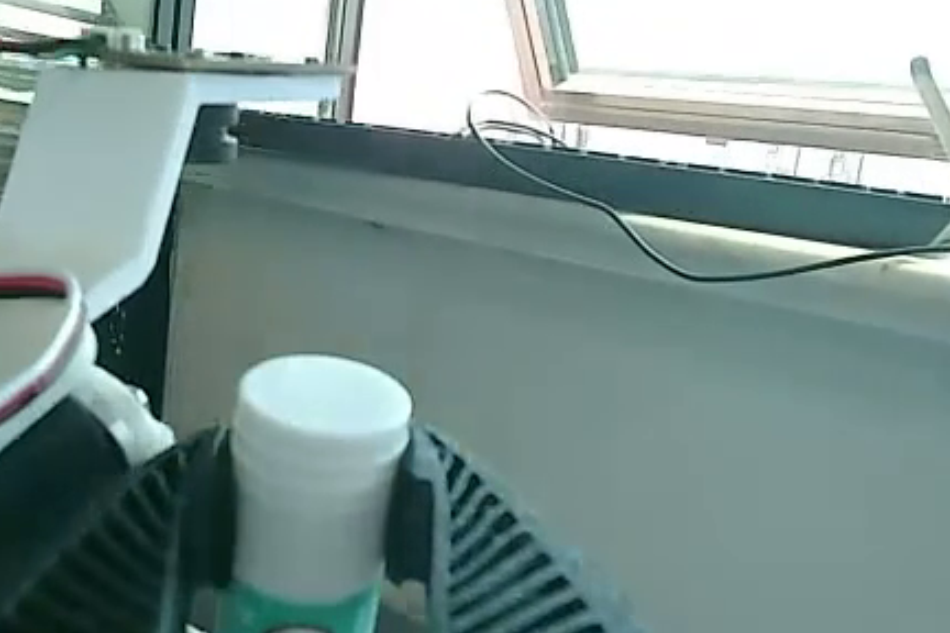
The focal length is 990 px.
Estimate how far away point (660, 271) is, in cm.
43.9
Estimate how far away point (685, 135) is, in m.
0.918
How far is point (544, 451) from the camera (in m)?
0.531
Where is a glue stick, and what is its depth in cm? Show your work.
Pixel: (319, 434)
Opposite edges: (234, 570), (378, 584)
Apparent size = sqrt((378 - 234)^2 + (584 - 570)^2) = 145 px
Actual size: about 1.7 cm
Distance = focal length * actual size / apparent size = 990 * 1.7 / 145 = 11.6 cm
